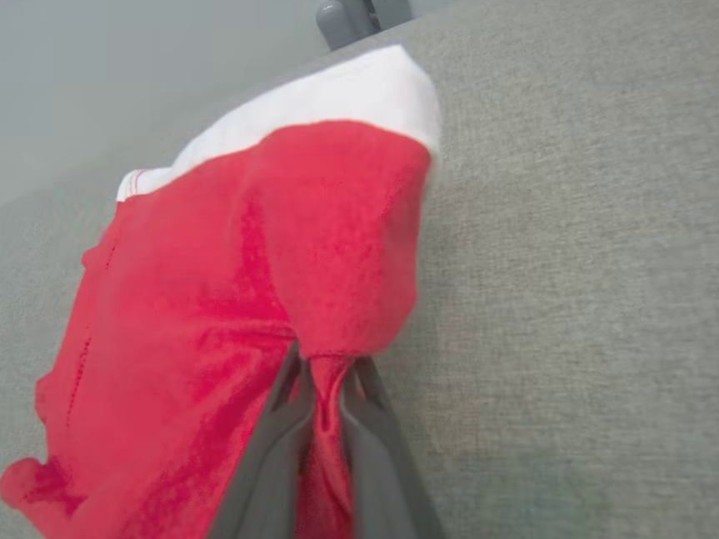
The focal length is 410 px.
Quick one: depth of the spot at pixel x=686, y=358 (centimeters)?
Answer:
11.7 centimeters
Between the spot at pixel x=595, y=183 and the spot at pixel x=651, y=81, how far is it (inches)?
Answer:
1.9 inches
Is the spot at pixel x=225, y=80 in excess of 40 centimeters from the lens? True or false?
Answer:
true
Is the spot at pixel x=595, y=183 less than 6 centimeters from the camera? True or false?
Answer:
false
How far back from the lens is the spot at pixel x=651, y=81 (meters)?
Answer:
0.165 meters
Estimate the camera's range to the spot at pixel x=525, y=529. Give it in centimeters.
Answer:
10.9 centimeters
